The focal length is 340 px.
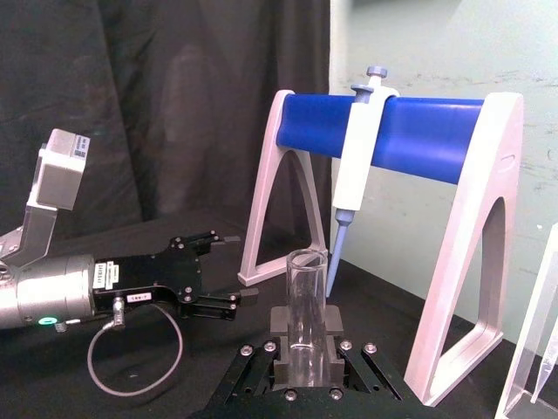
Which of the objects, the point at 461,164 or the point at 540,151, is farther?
the point at 540,151

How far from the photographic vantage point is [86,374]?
361mm

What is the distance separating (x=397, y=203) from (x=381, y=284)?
0.358 metres

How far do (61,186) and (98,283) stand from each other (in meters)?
0.114

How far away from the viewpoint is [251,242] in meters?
0.500

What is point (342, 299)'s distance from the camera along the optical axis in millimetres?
476

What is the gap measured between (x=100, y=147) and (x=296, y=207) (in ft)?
1.618

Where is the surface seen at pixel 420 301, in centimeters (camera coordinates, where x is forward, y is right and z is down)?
(46.3, 19.3, 12.4)

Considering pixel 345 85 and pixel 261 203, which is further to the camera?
pixel 345 85

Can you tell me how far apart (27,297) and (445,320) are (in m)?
0.342

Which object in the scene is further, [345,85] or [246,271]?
[345,85]

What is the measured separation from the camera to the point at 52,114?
1.932 feet

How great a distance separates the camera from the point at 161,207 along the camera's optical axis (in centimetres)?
76.8

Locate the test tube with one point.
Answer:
(308, 302)

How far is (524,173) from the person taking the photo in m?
0.593

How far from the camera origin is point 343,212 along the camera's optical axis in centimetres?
34.2

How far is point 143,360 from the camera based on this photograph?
0.376 metres

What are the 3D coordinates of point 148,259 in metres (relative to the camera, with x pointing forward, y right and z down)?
(0.338, -0.128, 0.049)
